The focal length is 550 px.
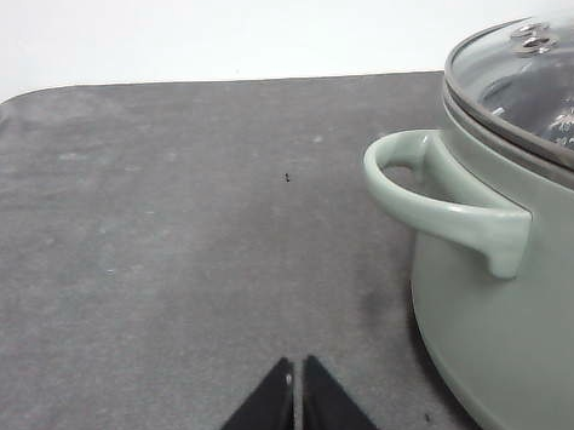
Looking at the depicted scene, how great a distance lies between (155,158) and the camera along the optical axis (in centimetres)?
53.2

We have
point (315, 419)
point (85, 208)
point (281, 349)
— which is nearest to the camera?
point (315, 419)

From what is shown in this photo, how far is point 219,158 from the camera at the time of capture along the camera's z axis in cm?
52.5

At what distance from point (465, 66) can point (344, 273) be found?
6.15 inches

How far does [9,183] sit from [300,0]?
0.397 metres

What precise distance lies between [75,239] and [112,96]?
1.167ft

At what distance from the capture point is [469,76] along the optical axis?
0.793 ft

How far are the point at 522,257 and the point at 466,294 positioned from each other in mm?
39

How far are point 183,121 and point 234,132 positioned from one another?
0.233 feet

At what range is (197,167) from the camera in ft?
1.666

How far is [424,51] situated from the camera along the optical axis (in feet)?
2.346

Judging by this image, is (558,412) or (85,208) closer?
(558,412)

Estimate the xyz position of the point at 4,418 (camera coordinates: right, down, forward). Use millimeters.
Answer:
(-137, 99, 270)

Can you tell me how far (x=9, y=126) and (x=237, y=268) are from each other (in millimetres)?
408

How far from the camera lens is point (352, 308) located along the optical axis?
0.325 meters

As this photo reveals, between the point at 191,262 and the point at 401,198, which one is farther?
the point at 191,262

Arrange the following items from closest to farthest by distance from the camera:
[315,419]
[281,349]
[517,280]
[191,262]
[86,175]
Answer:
1. [315,419]
2. [517,280]
3. [281,349]
4. [191,262]
5. [86,175]

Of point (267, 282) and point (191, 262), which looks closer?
point (267, 282)

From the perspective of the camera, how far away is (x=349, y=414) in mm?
97

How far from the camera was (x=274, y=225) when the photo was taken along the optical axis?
413 millimetres

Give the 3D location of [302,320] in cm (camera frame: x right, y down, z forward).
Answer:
(0.9, 6.1, 31.8)

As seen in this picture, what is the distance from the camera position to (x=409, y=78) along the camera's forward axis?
713mm

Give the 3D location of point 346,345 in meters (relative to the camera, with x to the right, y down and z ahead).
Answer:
(0.033, 0.072, 0.298)
